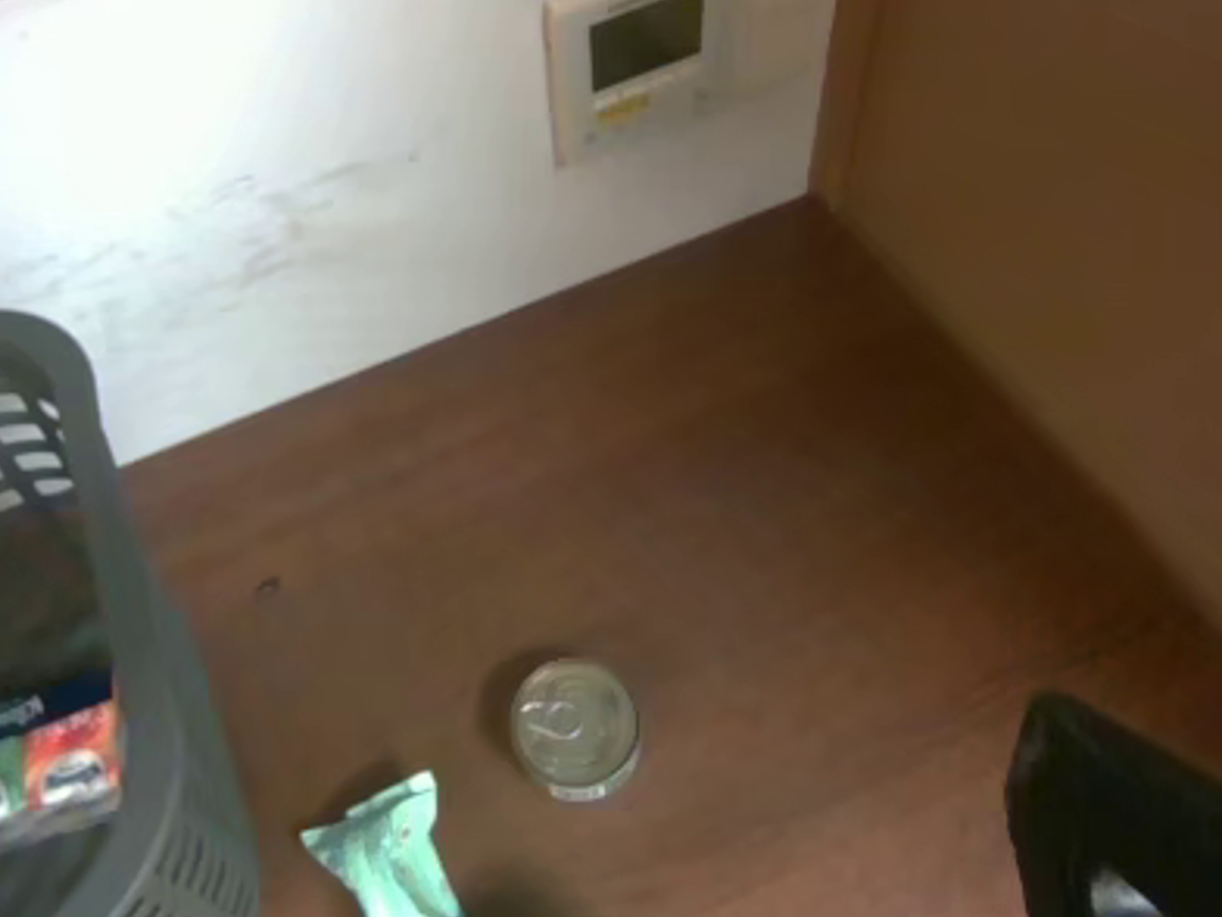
Side to side, the width of the small round tin can is about 7 centimeters.
The small round tin can appears at a camera distance of 58 centimeters.
The distance separating the small round tin can @ (575, 715) and the pale green packet @ (378, 853) is roughly 13 centimeters.
